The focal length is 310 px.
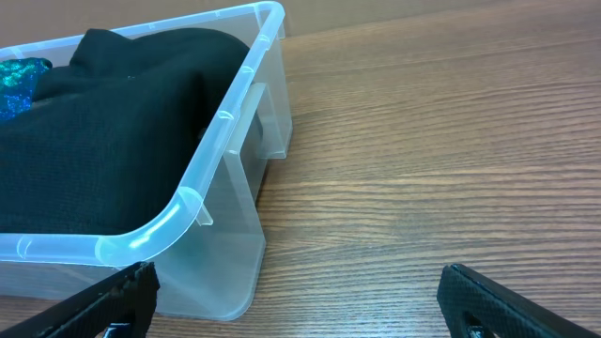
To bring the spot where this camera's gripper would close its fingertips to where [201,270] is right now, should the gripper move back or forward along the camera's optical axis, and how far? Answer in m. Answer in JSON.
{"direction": "forward", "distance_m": 0.080}

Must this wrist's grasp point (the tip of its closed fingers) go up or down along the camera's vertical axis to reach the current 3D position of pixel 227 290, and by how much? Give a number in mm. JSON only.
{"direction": "down", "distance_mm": 48}

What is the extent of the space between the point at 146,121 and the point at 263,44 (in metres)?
0.10

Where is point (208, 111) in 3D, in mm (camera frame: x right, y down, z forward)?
(-69, -44, 235)

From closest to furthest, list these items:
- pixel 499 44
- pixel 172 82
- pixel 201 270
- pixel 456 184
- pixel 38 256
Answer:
1. pixel 38 256
2. pixel 201 270
3. pixel 172 82
4. pixel 456 184
5. pixel 499 44

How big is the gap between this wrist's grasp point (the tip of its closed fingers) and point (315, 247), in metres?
0.16

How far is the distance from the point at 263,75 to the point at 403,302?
201mm

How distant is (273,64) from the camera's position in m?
0.27

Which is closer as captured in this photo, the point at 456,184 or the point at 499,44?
the point at 456,184

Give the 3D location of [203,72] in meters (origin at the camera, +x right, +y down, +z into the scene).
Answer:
(-0.072, -0.073, 0.232)

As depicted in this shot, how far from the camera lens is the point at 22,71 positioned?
11.88 inches

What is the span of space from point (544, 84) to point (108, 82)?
428 millimetres

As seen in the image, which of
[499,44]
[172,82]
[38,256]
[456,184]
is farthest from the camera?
[499,44]

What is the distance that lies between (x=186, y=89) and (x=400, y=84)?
275 millimetres

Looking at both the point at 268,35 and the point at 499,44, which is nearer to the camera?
the point at 268,35

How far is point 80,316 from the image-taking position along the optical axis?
0.208ft

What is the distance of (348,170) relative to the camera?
0.991ft

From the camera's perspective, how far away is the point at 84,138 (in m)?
0.18

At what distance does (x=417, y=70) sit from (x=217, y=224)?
339 millimetres

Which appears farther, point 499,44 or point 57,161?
point 499,44

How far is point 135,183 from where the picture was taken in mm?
171

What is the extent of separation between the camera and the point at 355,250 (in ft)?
0.80

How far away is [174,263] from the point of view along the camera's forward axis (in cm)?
15.4

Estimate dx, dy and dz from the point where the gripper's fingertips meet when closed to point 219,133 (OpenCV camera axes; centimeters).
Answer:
(-4.2, -5.3, 7.0)

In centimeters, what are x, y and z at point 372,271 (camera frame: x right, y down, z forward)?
(5.6, 7.8, 22.7)

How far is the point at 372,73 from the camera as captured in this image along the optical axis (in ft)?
1.37
